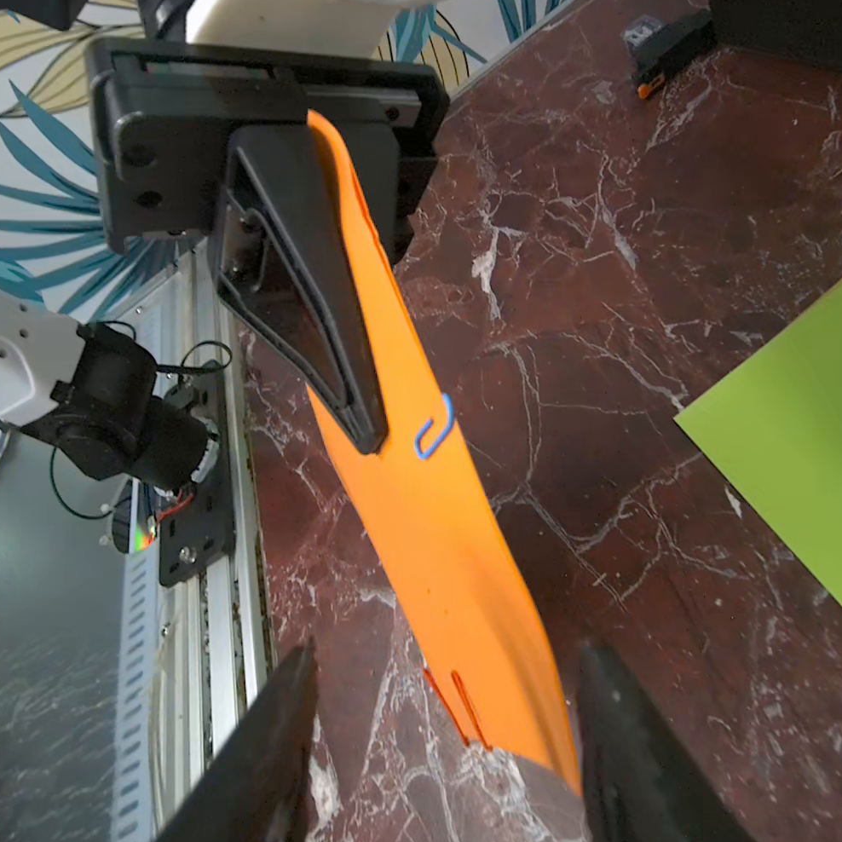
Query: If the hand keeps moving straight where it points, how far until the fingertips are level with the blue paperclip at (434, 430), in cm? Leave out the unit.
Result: 4.1
